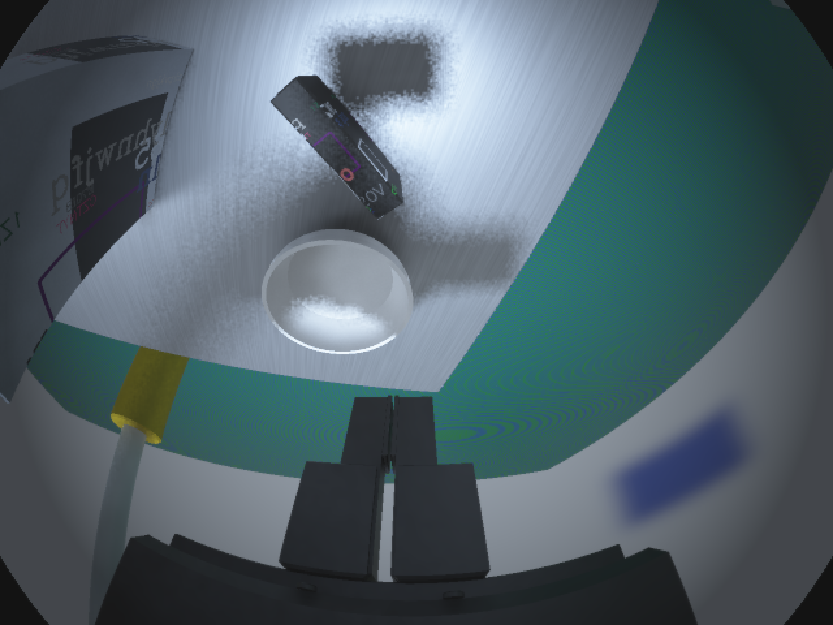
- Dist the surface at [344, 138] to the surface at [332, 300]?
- around 98 millimetres
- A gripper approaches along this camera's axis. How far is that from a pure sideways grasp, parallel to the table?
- around 45 degrees
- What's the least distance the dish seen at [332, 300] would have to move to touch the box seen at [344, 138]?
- around 16 millimetres
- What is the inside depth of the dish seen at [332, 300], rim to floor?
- around 19 millimetres
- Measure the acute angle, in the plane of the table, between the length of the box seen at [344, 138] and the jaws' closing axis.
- around 58 degrees
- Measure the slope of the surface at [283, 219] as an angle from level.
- around 0 degrees
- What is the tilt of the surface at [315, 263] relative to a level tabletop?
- around 0 degrees
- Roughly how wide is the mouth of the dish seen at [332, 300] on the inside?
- around 70 millimetres
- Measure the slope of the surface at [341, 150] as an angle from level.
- around 0 degrees
